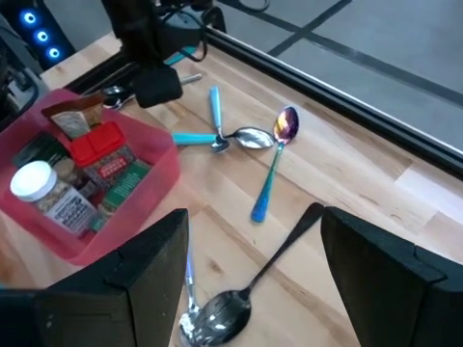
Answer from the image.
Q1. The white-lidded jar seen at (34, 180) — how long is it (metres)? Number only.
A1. 0.105

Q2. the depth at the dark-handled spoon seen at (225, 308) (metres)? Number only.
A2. 0.317

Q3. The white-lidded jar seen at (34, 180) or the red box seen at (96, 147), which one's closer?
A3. white-lidded jar

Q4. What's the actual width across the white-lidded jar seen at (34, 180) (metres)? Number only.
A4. 0.040

